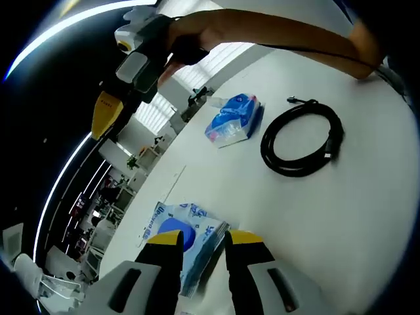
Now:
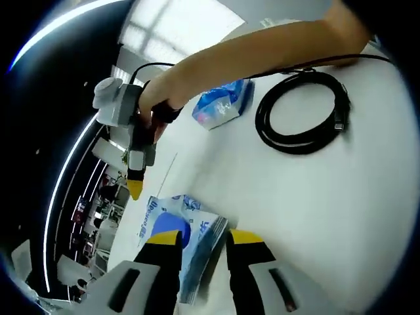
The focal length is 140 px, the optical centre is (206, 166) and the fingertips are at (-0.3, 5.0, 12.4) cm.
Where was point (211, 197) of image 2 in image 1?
[217, 206]
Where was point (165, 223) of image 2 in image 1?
[171, 227]
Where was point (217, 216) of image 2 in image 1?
[221, 222]
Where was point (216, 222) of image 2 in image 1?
[220, 227]
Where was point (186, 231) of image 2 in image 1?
[191, 235]
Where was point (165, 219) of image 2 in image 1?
[170, 223]
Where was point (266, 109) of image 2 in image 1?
[271, 136]
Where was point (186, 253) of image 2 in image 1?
[188, 254]
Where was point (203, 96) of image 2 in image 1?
[217, 117]
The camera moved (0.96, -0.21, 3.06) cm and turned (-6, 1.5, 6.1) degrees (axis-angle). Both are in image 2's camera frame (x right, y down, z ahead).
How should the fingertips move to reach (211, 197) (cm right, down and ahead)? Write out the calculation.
In image 1: (217, 206)
Lens distortion: small
Without the rotation = (217, 206) rotated by (6, -1.5, -6.1) degrees = (216, 189)
Shift in y = 189 - 197 = -8 px, too small to triangulate
Depth ≈ 18.8 cm
Right of the camera = (x - centre x) × depth / focal length = (211 - 206) × 18.8 / 140 = 0.7 cm
Down from the camera = (y - centre y) × depth / focal length = (197 - 166) × 18.8 / 140 = 4.2 cm
From the fingertips = (right, down, depth) - fingertips = (0.7, 4.2, 18.8) - (-0.3, 5.0, 12.4) = (1.0, -0.8, 6.4) cm
Is that point where the fingertips would close? no
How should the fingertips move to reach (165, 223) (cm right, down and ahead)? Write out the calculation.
In image 1: (171, 227)
Lens distortion: too large to triangulate
Depth ≈ 20.7 cm
Right of the camera ≈ -6.7 cm
Down from the camera ≈ 9.3 cm
From the fingertips = (right, down, depth) - fingertips = (-6.7, 9.3, 20.7) - (-0.3, 5.0, 12.4) = (-6.4, 4.3, 8.3) cm
Is that point where the fingertips would close? no
